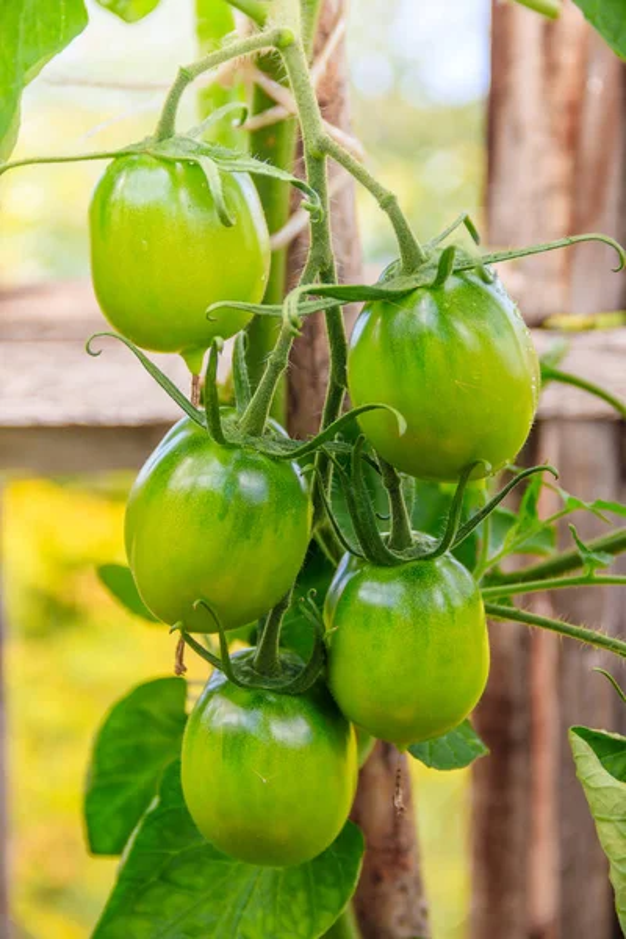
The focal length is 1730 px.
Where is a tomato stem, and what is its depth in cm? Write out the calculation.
Pixel: (384, 202)
Edge pixels: (327, 135), (423, 262)
Size in the image = √((423 - 327)² + (262 - 135)²) = 159 px
Physical size ≈ 4.2 cm
Distance from the camera = focal length · physical size / size in the image = 1730 · 4.2 / 159 = 45.7 cm
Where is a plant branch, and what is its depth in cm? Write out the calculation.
Pixel: (212, 64)
Edge pixels: (155, 132), (288, 30)
Size in the image = √((288 - 155)² + (132 - 30)²) = 168 px
Physical size ≈ 4.6 cm
Distance from the camera = focal length · physical size / size in the image = 1730 · 4.6 / 168 = 47.4 cm
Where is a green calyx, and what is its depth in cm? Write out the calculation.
Pixel: (243, 410)
Edge pixels: (86, 348), (402, 432)
Size in the image = √((402 - 86)² + (432 - 348)²) = 327 px
Physical size ≈ 9.1 cm
Distance from the camera = focal length · physical size / size in the image = 1730 · 9.1 / 327 = 48.1 cm
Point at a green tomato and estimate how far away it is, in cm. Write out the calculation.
Pixel: (176, 254)
Edge pixels: (140, 157), (199, 370)
Size in the image = √((199 - 140)² + (370 - 157)²) = 221 px
Physical size ≈ 6.0 cm
Distance from the camera = focal length · physical size / size in the image = 1730 · 6.0 / 221 = 47.0 cm
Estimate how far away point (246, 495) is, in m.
0.470
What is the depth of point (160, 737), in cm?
72.6
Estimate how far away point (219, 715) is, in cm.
51.1
